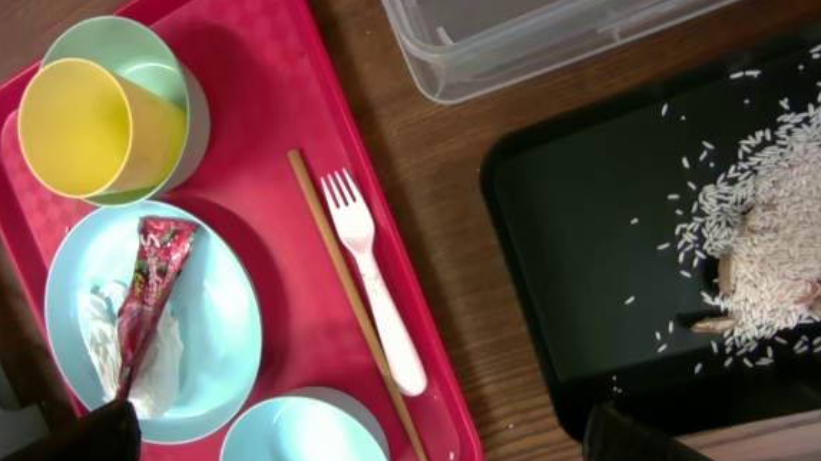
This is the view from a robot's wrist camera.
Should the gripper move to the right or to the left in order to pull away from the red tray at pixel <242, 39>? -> right
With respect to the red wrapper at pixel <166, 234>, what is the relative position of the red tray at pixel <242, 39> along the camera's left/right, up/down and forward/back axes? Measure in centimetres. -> 5.9 right, 13.3 up, 1.8 back
